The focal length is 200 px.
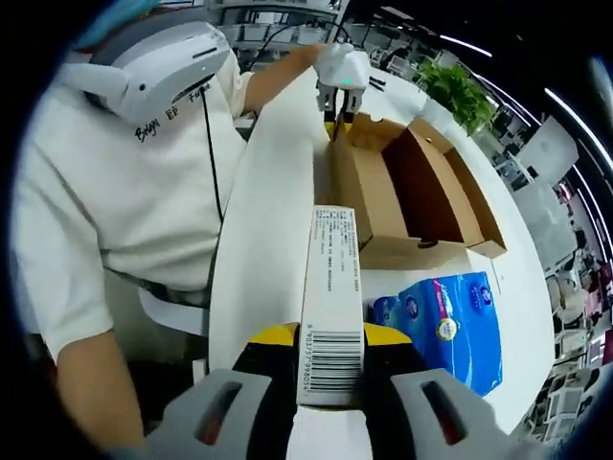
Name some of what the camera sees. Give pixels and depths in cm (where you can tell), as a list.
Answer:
- lid (448,185): 31.2 cm
- barcode label (331,362): 7.3 cm
- box (411,192): 35.4 cm
- green plant (457,91): 48.2 cm
- blue soft pack (451,327): 12.7 cm
- white table (523,287)

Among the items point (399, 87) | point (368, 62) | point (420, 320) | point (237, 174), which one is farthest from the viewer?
point (399, 87)

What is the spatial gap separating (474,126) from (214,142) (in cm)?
87.8

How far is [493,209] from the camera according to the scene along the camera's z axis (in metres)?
0.525

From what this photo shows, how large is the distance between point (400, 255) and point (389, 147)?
29.5 cm

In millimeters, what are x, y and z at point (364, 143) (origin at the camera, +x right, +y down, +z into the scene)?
(92, -201, 411)

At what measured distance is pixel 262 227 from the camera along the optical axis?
27.1 cm

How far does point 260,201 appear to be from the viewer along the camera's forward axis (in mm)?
291

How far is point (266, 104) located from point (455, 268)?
59.7cm

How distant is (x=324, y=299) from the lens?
8.9cm

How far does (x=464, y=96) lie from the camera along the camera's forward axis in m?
0.479

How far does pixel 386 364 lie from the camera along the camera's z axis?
0.065 meters

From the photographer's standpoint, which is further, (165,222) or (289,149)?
(289,149)

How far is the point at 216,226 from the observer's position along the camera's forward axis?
263 millimetres

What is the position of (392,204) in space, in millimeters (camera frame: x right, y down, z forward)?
(128, -54, 355)

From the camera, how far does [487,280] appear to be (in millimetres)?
156

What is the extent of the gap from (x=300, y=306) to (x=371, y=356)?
0.169 metres

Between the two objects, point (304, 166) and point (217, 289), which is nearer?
point (217, 289)
